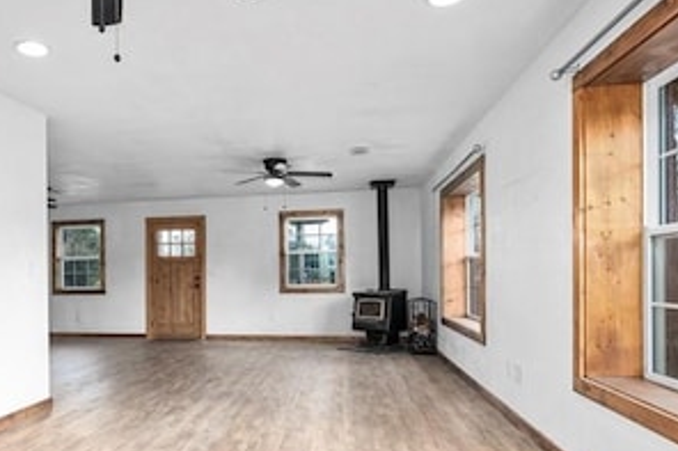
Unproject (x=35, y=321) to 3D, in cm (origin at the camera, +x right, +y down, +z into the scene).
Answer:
(-243, 76, 370)

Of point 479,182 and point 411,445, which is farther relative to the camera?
point 479,182

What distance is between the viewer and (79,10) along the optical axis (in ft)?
8.21

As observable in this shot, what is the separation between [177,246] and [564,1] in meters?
6.97

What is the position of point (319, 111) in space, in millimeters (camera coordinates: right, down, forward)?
(-223, -895, 4352)

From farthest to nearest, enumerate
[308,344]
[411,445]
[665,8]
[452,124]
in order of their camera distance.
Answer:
[308,344] > [452,124] > [411,445] > [665,8]

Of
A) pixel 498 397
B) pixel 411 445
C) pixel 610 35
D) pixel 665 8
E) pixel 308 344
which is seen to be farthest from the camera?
pixel 308 344

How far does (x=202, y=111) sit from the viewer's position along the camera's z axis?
164 inches

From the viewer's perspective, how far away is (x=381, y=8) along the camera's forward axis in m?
2.77

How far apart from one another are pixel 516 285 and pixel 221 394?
105 inches

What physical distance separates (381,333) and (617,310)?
4932 mm

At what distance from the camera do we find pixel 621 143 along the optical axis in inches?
112

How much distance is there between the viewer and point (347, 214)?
8425 mm

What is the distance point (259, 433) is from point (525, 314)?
6.44 ft

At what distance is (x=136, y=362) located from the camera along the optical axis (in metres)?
6.14

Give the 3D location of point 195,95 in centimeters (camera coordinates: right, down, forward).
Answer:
(-109, -94, 378)

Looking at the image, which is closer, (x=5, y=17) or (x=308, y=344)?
(x=5, y=17)

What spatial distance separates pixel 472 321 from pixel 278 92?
10.9ft

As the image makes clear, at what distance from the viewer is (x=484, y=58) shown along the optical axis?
3529 mm

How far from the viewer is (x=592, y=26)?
2821mm

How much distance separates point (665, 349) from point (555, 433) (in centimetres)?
83

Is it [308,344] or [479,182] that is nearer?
[479,182]

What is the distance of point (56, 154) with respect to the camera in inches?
206
